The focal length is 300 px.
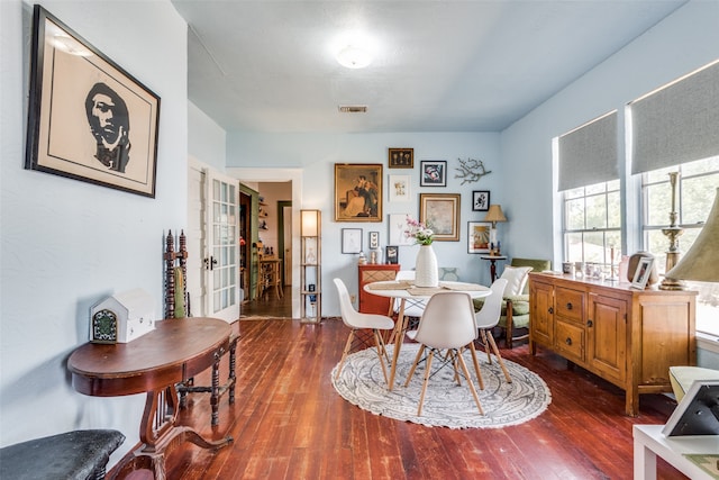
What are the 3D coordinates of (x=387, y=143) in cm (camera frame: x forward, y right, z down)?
(488, 45, -156)

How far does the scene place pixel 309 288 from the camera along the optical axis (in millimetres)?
4770

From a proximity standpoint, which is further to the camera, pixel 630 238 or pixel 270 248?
pixel 270 248

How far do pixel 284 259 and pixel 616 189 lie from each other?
727 centimetres

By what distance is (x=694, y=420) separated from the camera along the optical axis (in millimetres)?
1113

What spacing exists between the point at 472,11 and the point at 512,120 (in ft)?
8.60

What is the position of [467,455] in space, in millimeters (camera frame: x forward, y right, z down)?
(1741, 627, 1247)

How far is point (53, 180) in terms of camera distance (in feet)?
4.17

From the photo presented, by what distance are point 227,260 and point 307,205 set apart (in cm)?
146

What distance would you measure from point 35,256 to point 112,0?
55.2 inches

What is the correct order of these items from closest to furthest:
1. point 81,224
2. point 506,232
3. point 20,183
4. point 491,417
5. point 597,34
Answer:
point 20,183 → point 81,224 → point 491,417 → point 597,34 → point 506,232

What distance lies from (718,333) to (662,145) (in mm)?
1443

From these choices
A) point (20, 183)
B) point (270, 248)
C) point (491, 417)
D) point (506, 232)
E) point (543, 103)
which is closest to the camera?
point (20, 183)

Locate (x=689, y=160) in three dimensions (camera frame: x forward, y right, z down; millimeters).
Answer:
(2197, 2405, -582)

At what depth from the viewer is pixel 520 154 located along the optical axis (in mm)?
4410

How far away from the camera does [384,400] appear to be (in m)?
2.30

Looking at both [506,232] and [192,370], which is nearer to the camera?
[192,370]

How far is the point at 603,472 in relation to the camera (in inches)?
63.0

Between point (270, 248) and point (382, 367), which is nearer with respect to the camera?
point (382, 367)

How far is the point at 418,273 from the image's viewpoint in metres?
2.84

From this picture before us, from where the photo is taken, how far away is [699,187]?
2221 mm

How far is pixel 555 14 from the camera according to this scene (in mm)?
2264

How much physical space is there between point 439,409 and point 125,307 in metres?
2.07
